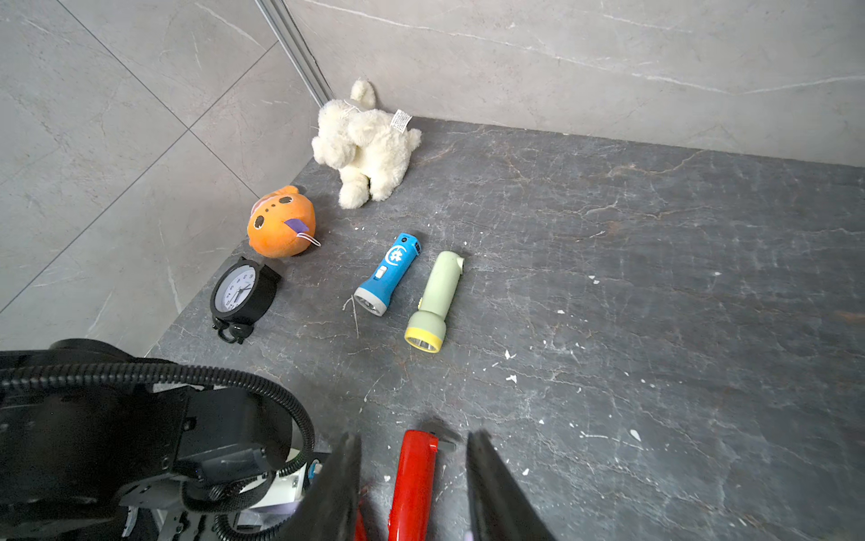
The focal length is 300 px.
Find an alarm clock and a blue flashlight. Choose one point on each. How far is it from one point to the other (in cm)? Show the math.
Alarm clock: pixel (244, 291), depth ≈ 51.1 cm
Blue flashlight: pixel (374, 294), depth ≈ 39.5 cm
Offset in the image plane ≈ 23.4 cm
Depth offset = 51.1 − 39.5 = 11.6 cm
Total distance = √(offset in the image plane² + depth offset²) = √(23.4² + 11.6²) = 26.1 cm
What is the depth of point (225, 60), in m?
0.595
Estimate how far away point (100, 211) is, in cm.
53.2
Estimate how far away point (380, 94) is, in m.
0.652
